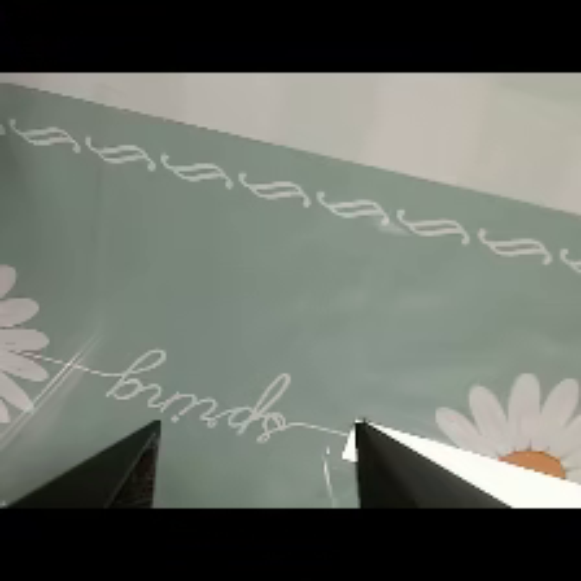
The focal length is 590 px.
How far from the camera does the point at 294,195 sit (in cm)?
25.7

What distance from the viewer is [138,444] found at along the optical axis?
0.171m

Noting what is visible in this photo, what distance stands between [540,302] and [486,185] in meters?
0.060

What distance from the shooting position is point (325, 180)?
25.2 centimetres

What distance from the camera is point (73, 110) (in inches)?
10.01

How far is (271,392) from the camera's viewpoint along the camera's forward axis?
0.301 meters

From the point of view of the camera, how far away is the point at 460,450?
0.995 ft

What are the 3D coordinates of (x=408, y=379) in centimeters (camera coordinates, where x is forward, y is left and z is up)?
(28.9, -7.6, -2.8)

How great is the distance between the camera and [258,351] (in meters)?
0.292

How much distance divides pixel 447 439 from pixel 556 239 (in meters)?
0.111

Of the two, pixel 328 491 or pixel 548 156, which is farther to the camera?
pixel 328 491

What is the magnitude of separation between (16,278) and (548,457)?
0.277 m

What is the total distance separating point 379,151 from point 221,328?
108 mm

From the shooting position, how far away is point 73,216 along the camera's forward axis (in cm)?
27.3

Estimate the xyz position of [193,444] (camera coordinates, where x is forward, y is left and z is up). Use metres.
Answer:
(0.319, 0.032, -0.065)

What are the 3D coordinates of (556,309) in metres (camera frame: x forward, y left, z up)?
(0.264, -0.135, 0.006)

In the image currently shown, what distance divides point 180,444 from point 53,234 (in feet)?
0.417

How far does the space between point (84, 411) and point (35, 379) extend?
0.031 meters

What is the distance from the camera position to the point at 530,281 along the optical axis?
0.853 feet
